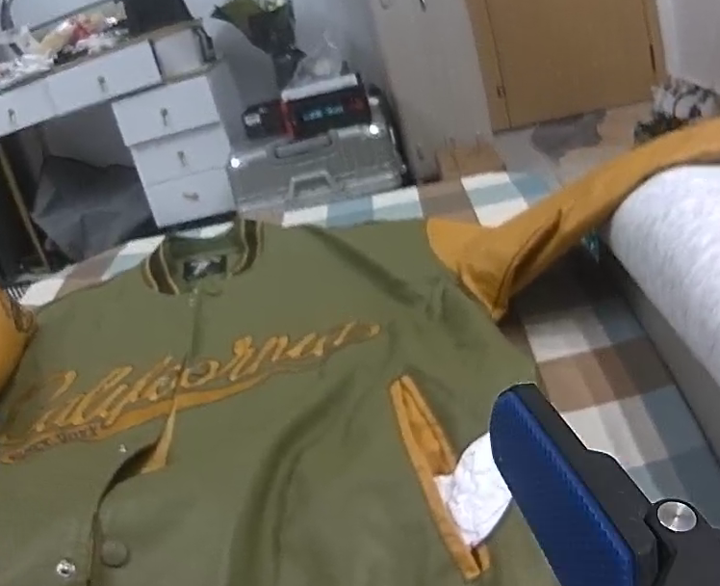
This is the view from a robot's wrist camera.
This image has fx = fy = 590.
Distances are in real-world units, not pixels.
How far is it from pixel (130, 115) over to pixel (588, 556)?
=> Straight line: 1820 millimeters.
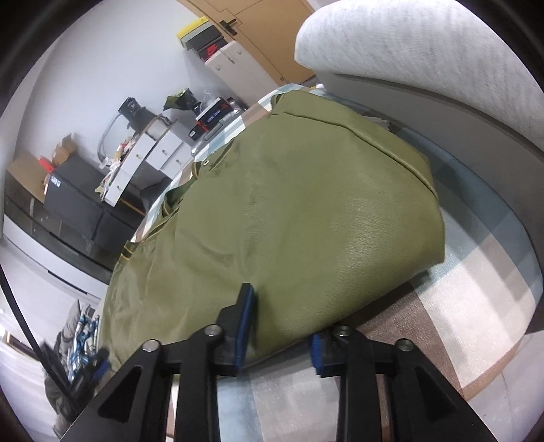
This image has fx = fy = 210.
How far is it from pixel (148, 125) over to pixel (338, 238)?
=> Straight line: 1695 millimeters.
